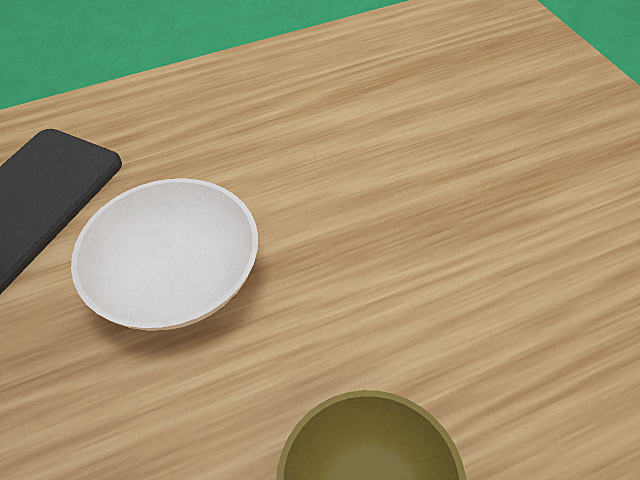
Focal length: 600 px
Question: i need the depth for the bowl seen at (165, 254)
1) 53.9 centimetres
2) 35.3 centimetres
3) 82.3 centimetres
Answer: 2

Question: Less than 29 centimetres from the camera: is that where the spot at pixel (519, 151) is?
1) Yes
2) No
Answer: 2

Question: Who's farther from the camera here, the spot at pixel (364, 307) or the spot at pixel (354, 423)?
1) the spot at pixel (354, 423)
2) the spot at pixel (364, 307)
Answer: 2

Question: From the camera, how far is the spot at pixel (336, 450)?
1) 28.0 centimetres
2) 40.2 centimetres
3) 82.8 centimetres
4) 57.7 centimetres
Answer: 1

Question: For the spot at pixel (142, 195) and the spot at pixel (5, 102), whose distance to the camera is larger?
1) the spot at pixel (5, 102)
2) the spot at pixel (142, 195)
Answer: 1

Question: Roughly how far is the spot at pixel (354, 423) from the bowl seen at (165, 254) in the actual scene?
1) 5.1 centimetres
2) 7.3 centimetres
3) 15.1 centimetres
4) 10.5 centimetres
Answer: 3

